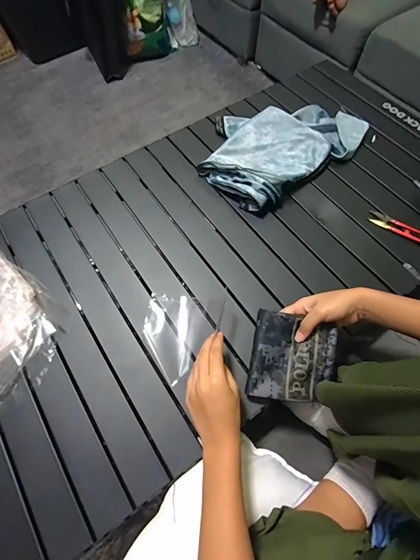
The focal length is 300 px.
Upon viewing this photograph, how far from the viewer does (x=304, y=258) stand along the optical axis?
0.56 m

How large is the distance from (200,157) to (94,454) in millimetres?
602

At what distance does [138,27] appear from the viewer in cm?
143.1

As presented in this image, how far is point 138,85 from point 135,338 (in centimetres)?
154.8

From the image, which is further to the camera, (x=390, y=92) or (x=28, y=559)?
(x=390, y=92)

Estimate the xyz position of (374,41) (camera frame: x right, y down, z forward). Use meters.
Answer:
(0.532, -0.769, 0.960)

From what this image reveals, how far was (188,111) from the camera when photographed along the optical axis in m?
1.40

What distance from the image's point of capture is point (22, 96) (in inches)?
56.91

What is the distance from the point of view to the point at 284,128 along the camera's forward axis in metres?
0.66

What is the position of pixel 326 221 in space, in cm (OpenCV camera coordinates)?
(23.4, -11.7, 59.5)

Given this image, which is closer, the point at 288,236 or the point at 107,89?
the point at 288,236

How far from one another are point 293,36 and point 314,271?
47.36 inches

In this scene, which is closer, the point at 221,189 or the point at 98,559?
the point at 98,559

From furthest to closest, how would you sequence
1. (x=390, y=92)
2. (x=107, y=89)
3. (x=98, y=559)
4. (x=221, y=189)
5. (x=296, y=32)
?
(x=107, y=89) > (x=296, y=32) > (x=390, y=92) > (x=221, y=189) > (x=98, y=559)

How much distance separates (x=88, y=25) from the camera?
1368mm

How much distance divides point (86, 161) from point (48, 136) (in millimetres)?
247

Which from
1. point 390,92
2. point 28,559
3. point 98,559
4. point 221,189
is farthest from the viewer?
point 390,92

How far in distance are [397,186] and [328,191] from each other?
141 mm

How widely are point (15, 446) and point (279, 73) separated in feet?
5.49

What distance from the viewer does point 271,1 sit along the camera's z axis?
1213 millimetres

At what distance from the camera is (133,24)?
55.67 inches

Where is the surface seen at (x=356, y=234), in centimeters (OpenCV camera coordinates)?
(28.3, -8.8, 57.7)

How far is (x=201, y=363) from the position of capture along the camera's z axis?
0.40 m
